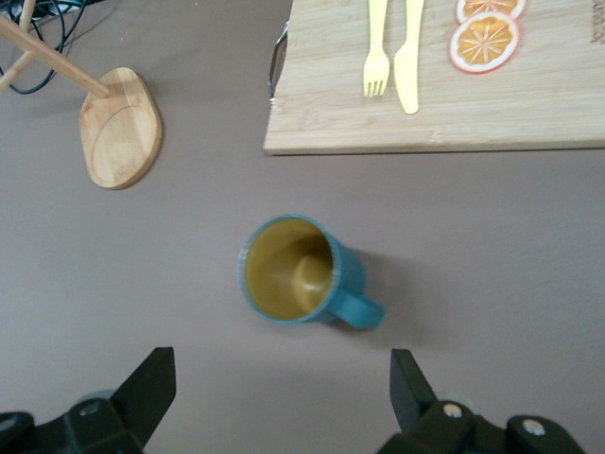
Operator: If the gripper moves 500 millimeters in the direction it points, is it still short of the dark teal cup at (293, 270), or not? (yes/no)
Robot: no
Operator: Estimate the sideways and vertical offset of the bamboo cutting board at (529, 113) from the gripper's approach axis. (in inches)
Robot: right by 7.9 inches; up by 5.9 inches
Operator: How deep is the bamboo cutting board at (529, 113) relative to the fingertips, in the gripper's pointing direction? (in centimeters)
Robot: 16.0 centimeters
